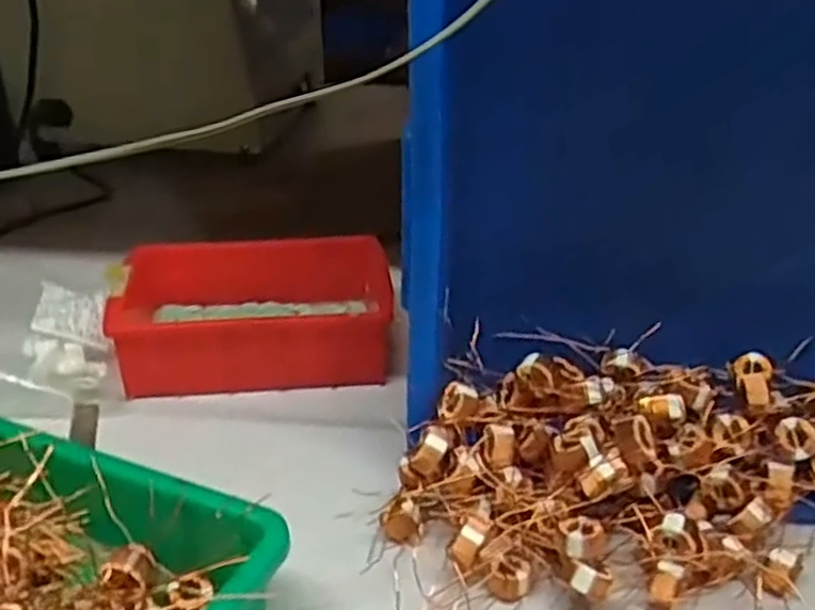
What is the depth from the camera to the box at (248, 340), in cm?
62.2
